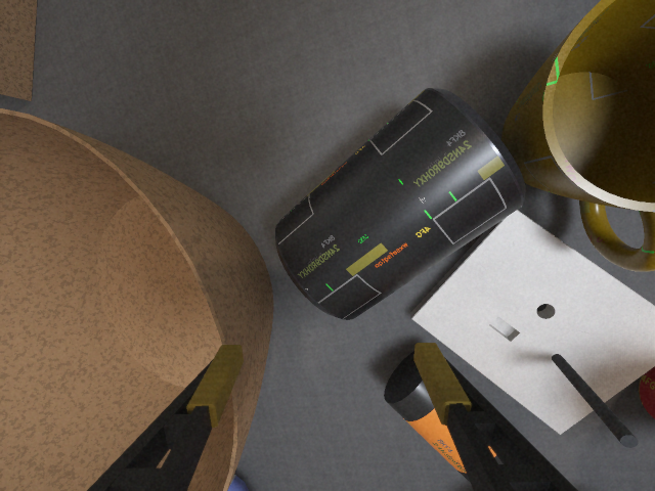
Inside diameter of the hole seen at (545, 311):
0.9 centimeters
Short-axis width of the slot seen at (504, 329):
0.8 centimeters
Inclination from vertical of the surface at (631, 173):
6 deg
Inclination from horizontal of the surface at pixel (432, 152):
13 deg
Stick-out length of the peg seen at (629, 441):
6.2 centimeters
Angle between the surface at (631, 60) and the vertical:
6 deg
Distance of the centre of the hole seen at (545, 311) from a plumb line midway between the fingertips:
10.6 centimeters
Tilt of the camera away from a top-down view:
19 deg
